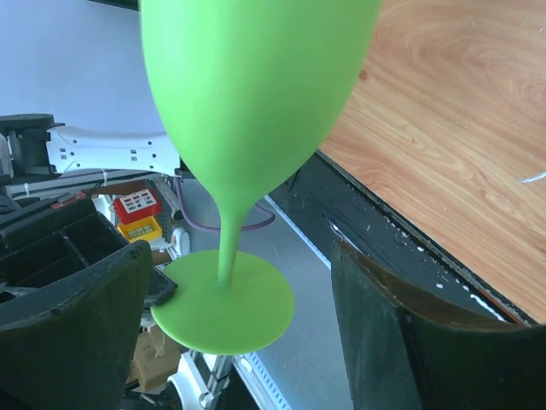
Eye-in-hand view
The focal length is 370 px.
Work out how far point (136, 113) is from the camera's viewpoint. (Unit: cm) Estimated at 78.1 centimetres.
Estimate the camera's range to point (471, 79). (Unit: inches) 13.5 inches or so.
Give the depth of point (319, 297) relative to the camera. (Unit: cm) 57.1 centimetres from the camera.
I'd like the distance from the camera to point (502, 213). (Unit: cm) Maybe 34.6 centimetres.
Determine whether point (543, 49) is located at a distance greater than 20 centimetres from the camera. Yep.
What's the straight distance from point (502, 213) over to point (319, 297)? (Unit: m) About 0.297 metres, straight-line.
